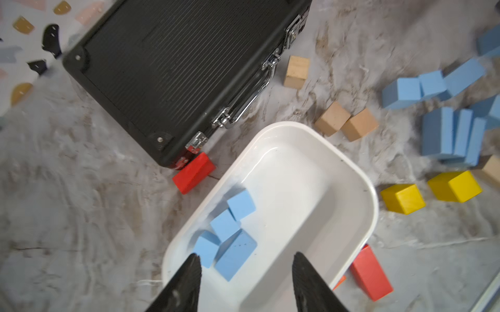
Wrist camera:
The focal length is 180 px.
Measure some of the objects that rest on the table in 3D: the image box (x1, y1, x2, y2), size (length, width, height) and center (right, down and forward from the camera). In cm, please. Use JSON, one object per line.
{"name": "yellow block", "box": [380, 184, 426, 215], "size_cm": [3.2, 3.2, 3.0], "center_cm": [20.6, 5.4, 24.3]}
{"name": "wooden block", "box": [341, 108, 379, 142], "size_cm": [3.4, 2.9, 3.0], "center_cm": [15.5, -4.0, 25.8]}
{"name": "wooden block", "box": [284, 56, 310, 89], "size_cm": [3.2, 3.0, 3.0], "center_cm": [7.0, -11.5, 27.0]}

